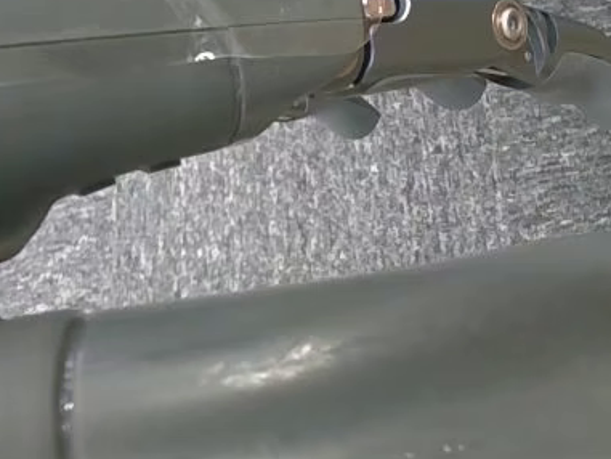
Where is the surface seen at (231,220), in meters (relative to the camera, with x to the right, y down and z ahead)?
(-0.083, -0.009, 0.871)

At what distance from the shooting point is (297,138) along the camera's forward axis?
2.829ft

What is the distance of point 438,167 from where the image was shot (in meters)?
0.766

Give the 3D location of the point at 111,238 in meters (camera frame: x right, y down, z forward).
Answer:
(-0.238, 0.014, 0.945)

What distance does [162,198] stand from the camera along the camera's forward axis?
927mm

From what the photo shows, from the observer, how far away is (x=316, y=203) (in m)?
0.824

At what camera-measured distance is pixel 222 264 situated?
2.824ft

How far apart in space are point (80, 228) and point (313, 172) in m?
0.332

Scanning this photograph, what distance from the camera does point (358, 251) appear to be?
0.782 metres

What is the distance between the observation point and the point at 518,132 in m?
0.733

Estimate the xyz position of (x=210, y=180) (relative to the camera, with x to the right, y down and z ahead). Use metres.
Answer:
(-0.110, -0.058, 0.903)

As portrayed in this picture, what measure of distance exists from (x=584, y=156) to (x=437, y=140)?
16.6 centimetres

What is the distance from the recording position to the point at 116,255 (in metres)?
0.935

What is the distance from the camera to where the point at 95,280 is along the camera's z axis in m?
0.940
